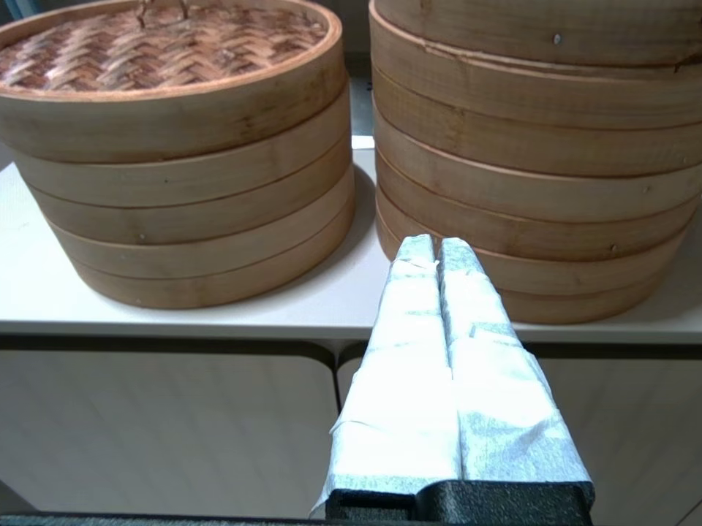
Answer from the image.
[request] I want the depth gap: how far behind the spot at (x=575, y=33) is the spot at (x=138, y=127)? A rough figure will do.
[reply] 7 centimetres
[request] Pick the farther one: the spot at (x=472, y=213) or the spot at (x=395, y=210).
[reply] The spot at (x=395, y=210)
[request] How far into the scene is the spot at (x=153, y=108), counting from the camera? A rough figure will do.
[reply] 30 centimetres
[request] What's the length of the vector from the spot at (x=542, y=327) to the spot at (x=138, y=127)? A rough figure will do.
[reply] 32 centimetres
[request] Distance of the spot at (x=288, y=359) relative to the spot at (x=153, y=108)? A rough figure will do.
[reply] 22 centimetres
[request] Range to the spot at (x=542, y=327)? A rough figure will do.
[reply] 36 centimetres
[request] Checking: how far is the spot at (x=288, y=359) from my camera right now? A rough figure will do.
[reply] 40 centimetres
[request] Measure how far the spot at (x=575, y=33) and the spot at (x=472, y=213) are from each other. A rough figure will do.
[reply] 13 centimetres
